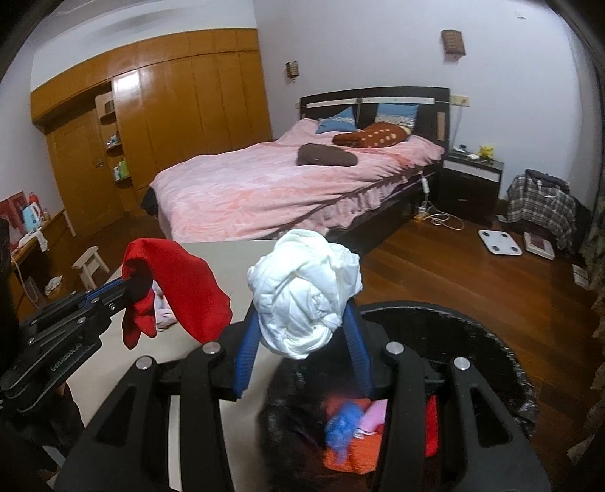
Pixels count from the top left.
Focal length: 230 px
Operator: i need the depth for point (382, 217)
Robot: Somewhere near 1251 mm.
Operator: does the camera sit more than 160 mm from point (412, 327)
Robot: Yep
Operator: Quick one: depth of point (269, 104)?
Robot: Roughly 3165 mm from the viewpoint.
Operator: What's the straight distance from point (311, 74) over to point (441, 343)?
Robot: ~3079 mm
